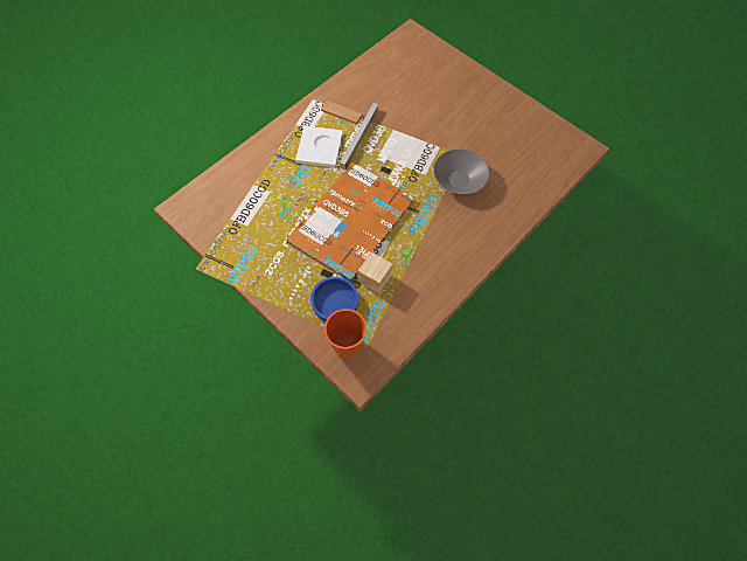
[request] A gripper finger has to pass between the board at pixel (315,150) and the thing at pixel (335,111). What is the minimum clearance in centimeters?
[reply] about 3.6 cm
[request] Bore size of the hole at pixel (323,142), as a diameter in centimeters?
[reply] about 4.1 cm
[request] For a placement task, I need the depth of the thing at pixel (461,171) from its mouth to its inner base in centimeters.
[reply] about 2.9 cm
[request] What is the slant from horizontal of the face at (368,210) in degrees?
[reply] about 0°
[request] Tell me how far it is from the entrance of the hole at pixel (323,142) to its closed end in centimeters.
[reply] about 0.6 cm
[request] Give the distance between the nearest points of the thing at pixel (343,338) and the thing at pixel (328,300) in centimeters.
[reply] about 1.6 cm
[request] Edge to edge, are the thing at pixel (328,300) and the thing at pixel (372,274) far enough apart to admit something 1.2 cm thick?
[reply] yep
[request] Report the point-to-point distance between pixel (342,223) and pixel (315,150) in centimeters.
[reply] about 19.7 cm
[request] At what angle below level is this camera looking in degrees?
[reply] about 64°
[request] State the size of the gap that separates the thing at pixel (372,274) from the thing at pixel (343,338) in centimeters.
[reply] about 8.7 cm
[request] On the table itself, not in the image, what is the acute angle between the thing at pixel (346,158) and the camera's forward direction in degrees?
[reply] about 21°
